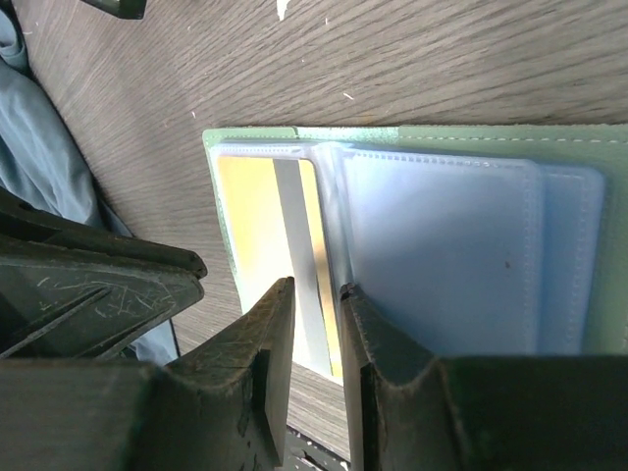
Between point (274, 85) and point (486, 244), the one lying at greater depth is point (274, 85).
Point (391, 135) has a depth from the camera of 114 mm.
The range from the camera to point (513, 419) is 31 mm.
Measured in 3D, the distance from point (391, 135) to point (274, 85) is 54 mm.
Between point (188, 123) and point (260, 229), the more distant from the lens is point (188, 123).
